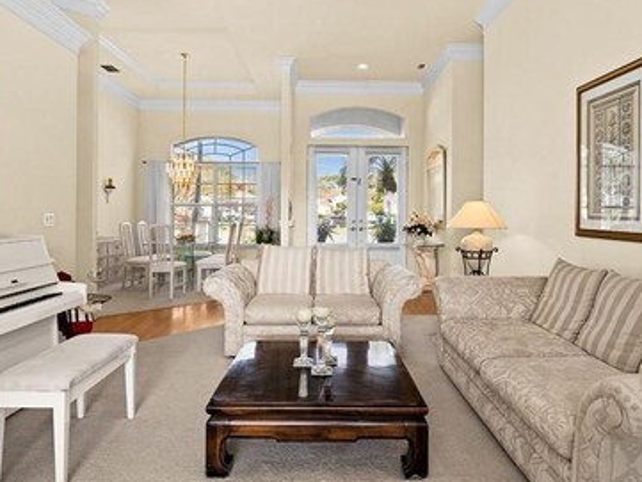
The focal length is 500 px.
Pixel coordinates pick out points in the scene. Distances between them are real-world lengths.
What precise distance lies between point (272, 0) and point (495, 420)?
4.25m

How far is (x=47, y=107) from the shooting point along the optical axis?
413 centimetres

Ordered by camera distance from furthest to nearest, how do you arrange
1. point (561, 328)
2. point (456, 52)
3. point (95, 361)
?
point (456, 52), point (561, 328), point (95, 361)

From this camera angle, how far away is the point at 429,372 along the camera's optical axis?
12.4 ft

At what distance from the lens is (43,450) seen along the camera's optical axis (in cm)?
257

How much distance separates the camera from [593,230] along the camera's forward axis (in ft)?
10.8

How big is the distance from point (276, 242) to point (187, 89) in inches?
126

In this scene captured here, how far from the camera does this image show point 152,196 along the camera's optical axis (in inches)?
350

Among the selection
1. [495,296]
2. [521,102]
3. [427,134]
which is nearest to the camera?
[495,296]

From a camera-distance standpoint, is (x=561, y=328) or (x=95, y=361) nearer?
(x=95, y=361)

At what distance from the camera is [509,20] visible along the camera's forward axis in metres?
4.59

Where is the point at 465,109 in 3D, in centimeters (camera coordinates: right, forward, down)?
(184, 630, -169)

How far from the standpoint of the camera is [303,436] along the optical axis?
2.26 metres

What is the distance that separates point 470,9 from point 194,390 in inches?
177

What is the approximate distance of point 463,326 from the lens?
3261mm

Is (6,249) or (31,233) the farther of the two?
(31,233)

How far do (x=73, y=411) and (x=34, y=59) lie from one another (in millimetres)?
2734

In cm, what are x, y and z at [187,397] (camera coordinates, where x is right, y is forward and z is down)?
(-87, 333, 101)

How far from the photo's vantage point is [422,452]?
229cm

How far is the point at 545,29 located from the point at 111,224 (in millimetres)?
6907

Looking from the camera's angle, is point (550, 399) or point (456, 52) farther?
point (456, 52)

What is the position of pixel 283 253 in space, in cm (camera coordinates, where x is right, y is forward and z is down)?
(-35, 479, 11)

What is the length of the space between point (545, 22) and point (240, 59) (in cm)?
427
